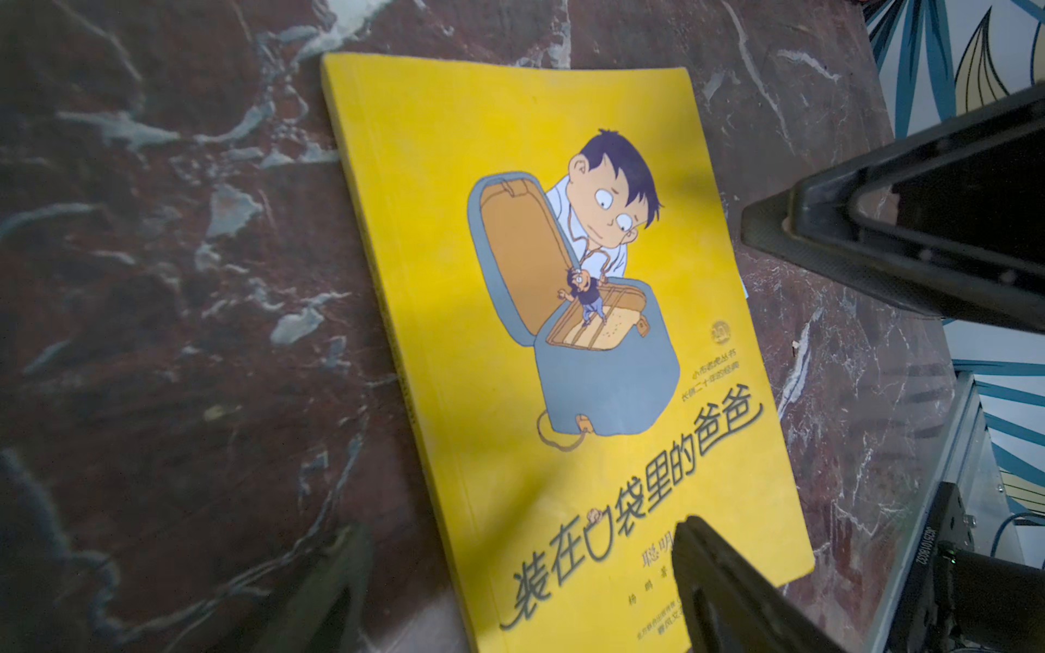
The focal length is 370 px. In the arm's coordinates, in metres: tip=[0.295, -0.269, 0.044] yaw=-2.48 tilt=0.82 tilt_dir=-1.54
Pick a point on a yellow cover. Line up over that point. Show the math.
Yellow cover: pixel (607, 431)
Going straight down, the gripper lands at: (492, 514)
Offset right in the image ~ 0.043 m
Offset up in the image ~ 0.020 m
Image right, in the arm's axes = (cos(yaw), sin(yaw)) = (cos(-2.48), sin(-2.48)) = (-0.789, -0.614)
Image up, in the arm's axes = (-sin(yaw), cos(yaw)) = (0.614, -0.789)
Move = offset right * image right + offset up * image up = 0.043 * (-0.789, -0.614) + 0.020 * (0.614, -0.789) = (-0.022, -0.042) m
Target = tip + move = (0.295, -0.269) + (-0.022, -0.042) = (0.273, -0.311) m
Length of the move = sqrt((-0.022)**2 + (-0.042)**2) = 0.047 m
Lined up to begin with (within 0.02 m)? 0.047 >= 0.02, so no
